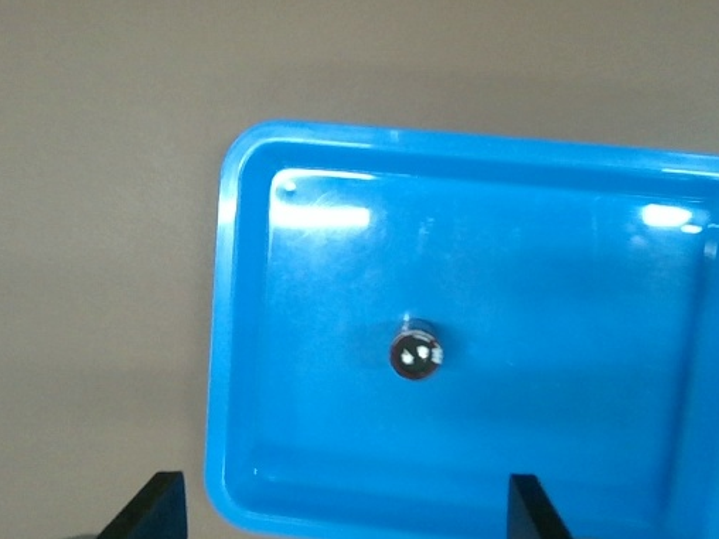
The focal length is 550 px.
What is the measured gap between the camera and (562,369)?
35.3cm

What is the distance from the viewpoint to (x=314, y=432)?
372 millimetres

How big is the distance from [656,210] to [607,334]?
8.4 cm

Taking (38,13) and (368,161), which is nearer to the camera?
(368,161)

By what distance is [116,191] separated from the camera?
0.38 metres

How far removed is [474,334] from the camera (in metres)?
0.36

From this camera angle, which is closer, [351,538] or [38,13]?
[351,538]

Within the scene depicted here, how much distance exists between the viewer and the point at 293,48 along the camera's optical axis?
1.180 feet

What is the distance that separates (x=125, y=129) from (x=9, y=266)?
5.00 inches

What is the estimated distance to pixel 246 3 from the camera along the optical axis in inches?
14.21

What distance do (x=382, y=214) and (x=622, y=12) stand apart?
0.19m

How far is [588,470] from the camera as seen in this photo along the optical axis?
35.4 cm

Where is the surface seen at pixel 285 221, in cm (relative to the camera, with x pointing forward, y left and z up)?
(36.6, 4.8, 3.1)

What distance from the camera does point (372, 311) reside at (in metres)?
0.36

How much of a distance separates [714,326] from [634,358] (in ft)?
0.17

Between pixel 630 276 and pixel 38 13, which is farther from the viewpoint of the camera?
pixel 38 13

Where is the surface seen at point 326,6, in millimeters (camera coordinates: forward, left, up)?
(356, 21, 166)

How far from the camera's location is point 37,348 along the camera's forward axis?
39.0 centimetres

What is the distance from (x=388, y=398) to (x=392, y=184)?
0.14 metres

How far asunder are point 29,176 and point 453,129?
0.29m

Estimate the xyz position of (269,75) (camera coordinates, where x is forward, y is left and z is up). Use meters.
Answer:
(0.362, 0.057, 0.125)
